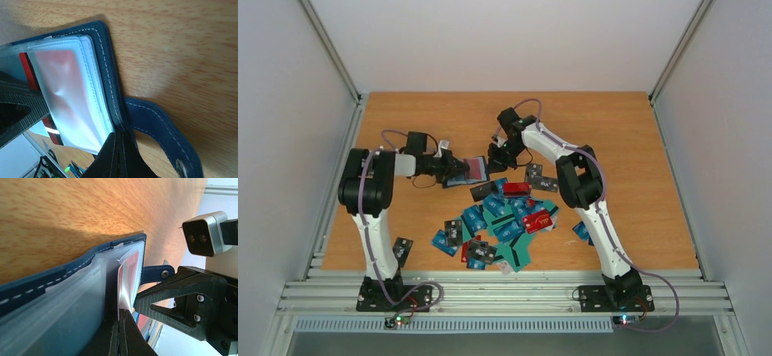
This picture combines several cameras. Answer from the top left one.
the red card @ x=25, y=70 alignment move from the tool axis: Left 7.3 cm, then up 3.5 cm
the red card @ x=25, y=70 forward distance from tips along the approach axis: 3.5 cm
